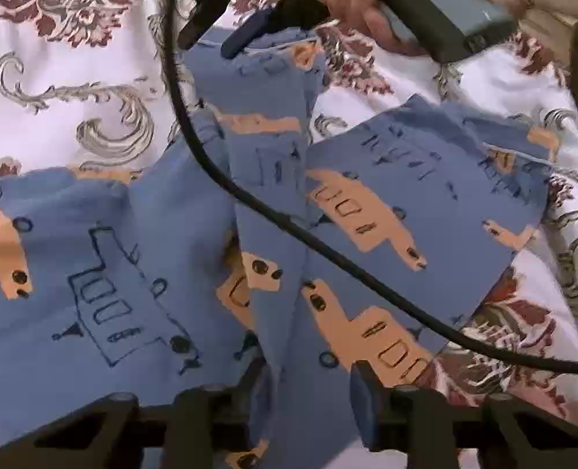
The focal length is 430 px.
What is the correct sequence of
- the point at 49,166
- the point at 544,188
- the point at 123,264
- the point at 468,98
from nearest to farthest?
the point at 123,264 → the point at 49,166 → the point at 544,188 → the point at 468,98

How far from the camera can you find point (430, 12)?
16.7cm

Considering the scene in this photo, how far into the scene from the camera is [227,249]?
20.3cm

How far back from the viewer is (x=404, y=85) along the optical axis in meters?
0.39

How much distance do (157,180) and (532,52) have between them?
0.38 meters

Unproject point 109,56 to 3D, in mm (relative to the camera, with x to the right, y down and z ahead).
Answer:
(-159, -159, 333)

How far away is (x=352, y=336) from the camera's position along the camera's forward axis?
0.19 m

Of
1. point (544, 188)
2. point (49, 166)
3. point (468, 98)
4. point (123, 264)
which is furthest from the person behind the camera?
point (468, 98)

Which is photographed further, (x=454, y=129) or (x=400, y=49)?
(x=454, y=129)

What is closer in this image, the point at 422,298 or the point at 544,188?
the point at 422,298

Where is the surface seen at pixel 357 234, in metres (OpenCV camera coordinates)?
(0.038, 0.000, 0.234)

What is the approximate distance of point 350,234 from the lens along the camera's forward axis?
9.14 inches

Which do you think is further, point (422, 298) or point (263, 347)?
point (422, 298)

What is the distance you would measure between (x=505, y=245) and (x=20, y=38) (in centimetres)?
43.4

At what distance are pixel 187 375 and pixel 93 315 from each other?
5.1 centimetres

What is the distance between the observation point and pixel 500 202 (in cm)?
31.2

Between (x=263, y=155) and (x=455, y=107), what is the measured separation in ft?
0.81

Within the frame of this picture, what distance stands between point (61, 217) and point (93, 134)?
0.263 feet

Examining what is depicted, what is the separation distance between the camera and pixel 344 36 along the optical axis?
1.332 feet

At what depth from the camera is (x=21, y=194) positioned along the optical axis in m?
0.20

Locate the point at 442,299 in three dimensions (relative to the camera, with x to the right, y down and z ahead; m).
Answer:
(0.086, 0.036, 0.228)

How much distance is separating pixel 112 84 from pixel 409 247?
0.25 meters

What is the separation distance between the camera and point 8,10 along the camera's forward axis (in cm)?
30.1
